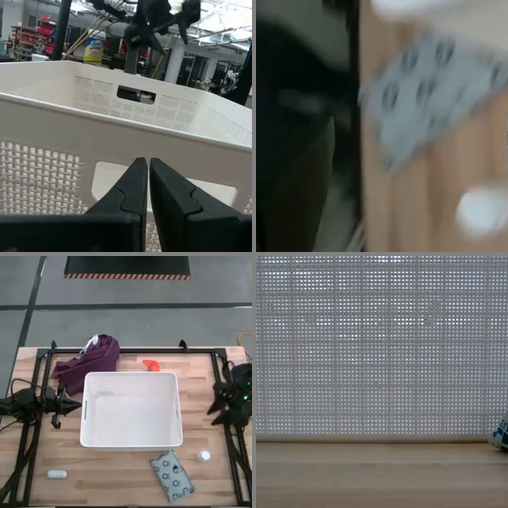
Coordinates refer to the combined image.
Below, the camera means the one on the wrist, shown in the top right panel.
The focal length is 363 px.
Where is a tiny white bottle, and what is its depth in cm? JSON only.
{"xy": [488, 207], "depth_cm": 37.1}
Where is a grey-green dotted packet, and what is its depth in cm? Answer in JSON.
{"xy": [430, 92], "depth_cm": 43.3}
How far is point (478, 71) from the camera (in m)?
0.402
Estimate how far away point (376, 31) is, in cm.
51.1
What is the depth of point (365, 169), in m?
0.475
